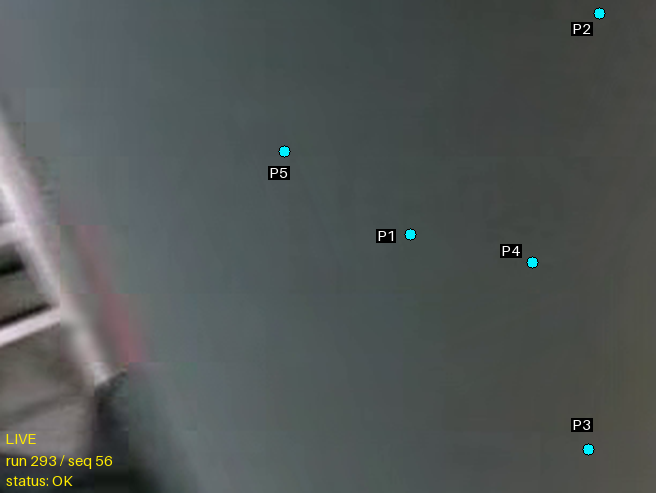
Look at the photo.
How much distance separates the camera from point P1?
Depth: 0.045m.

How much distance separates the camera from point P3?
Depth: 0.050m.

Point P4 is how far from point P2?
approx 0.013m

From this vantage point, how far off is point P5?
The depth is 0.045m.

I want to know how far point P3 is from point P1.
roughly 0.017m

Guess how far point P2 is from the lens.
Somewhere near 0.039m.

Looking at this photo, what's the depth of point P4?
0.045m from the camera.

